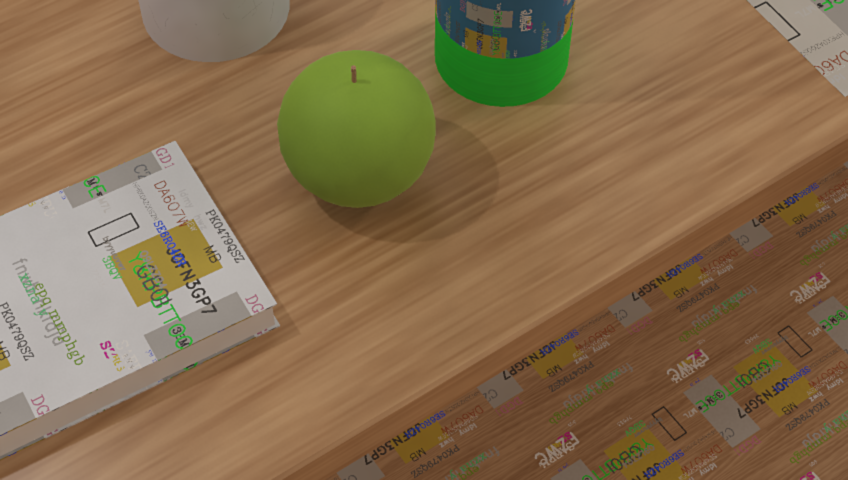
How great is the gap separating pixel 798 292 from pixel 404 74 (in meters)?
0.853

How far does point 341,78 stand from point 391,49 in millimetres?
117

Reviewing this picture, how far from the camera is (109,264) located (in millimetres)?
755

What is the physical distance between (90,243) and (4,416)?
4.00 inches

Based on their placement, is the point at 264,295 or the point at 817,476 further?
the point at 817,476

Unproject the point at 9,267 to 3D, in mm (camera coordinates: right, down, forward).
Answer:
(-205, 14, 753)

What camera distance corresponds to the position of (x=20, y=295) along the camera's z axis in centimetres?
74.4

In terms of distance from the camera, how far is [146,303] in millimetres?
742

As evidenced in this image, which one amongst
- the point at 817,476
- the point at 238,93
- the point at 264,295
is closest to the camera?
the point at 264,295

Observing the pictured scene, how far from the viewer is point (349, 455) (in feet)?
2.424

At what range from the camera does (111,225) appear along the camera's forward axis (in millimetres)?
768

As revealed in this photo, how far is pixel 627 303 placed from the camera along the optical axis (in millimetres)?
1508

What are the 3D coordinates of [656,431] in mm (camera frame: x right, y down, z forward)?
(218, 180, 1426)

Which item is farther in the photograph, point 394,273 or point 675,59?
point 675,59

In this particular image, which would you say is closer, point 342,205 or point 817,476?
point 342,205

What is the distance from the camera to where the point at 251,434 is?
28.52 inches

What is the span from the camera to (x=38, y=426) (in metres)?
0.715

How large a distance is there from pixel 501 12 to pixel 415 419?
0.695 ft

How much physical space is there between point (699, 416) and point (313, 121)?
0.788 m

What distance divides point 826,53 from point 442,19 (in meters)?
0.225

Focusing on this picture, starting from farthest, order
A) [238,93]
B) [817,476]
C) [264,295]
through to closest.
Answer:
[817,476] → [238,93] → [264,295]

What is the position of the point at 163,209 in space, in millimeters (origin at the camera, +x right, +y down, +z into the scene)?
(-133, -16, 774)

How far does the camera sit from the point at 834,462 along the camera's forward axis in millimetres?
1409
